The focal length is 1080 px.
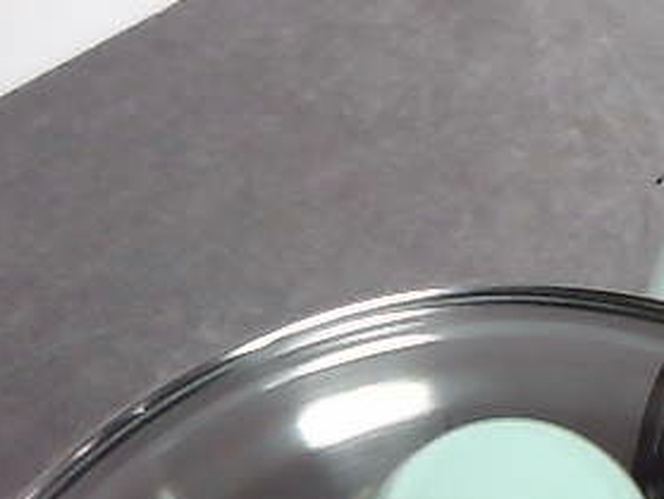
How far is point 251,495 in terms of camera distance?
0.186 meters

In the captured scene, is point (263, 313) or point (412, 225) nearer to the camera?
point (263, 313)

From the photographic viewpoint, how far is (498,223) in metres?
0.431

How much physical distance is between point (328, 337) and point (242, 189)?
0.276m

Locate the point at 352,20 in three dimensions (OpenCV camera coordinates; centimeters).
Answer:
(1.1, -11.8, 56.5)

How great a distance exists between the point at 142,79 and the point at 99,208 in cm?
9.7

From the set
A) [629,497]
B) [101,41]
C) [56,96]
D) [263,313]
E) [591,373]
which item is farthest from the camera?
[101,41]

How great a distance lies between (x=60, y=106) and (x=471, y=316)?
1.214ft

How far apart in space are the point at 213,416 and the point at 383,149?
0.303m

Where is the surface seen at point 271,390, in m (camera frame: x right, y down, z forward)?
(-0.010, 0.024, 0.192)

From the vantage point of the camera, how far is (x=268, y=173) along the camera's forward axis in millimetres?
473

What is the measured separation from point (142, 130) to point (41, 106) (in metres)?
0.055

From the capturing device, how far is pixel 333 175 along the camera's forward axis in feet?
1.531

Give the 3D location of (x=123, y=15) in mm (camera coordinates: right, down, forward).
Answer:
(-103, -118, 575)

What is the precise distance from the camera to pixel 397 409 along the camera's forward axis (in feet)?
0.641

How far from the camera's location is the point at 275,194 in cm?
46.1

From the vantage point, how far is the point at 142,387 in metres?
0.386

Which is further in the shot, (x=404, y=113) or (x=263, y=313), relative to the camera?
(x=404, y=113)

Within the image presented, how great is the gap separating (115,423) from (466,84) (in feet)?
1.177

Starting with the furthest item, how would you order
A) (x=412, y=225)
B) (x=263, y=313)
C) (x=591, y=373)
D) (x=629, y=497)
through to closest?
1. (x=412, y=225)
2. (x=263, y=313)
3. (x=591, y=373)
4. (x=629, y=497)

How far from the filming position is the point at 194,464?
0.183 m

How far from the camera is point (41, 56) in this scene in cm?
54.9

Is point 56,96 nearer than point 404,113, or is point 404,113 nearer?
point 404,113
